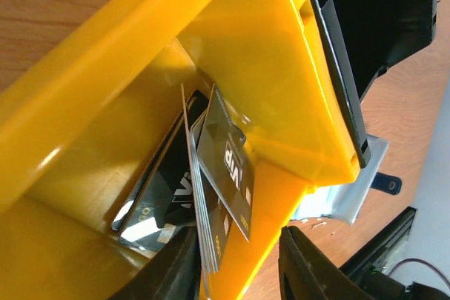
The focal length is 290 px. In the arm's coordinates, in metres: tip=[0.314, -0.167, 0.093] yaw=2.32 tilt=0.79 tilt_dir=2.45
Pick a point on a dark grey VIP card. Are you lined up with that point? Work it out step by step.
Dark grey VIP card: pixel (225, 163)
Going straight down, the gripper lands at: (130, 170)
Error right in the image: about 0.037 m
Error up in the image: about 0.002 m
Image right, in the arm's axes = (cos(yaw), sin(yaw)) = (cos(2.32), sin(2.32)) = (-0.681, 0.732)
Image up, in the arm's axes = (-sin(yaw), cos(yaw)) = (-0.732, -0.681)
Move = error right * image right + error up * image up = 0.037 * (-0.681, 0.732) + 0.002 * (-0.732, -0.681) = (-0.027, 0.026) m
New position = tip + move = (0.314, -0.167) + (-0.027, 0.026) = (0.287, -0.141) m
Length of the move = sqrt((-0.027)^2 + 0.026^2) = 0.037 m
Lined up (within 0.02 m)? 0.037 >= 0.02, so no
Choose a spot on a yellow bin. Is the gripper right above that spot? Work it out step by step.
Yellow bin: pixel (86, 118)
Going straight down, the gripper lands at: (130, 170)
Error right in the image: about -0.038 m
Error up in the image: about 0.050 m
Image right, in the arm's axes = (cos(yaw), sin(yaw)) = (cos(2.32), sin(2.32)) = (-0.681, 0.732)
Image up, in the arm's axes = (-sin(yaw), cos(yaw)) = (-0.732, -0.681)
Move = error right * image right + error up * image up = -0.038 * (-0.681, 0.732) + 0.050 * (-0.732, -0.681) = (-0.011, -0.062) m
New position = tip + move = (0.314, -0.167) + (-0.011, -0.062) = (0.303, -0.229) m
Length of the move = sqrt((-0.011)^2 + (-0.062)^2) = 0.063 m
Lined up (within 0.02 m)? 0.063 >= 0.02, so no
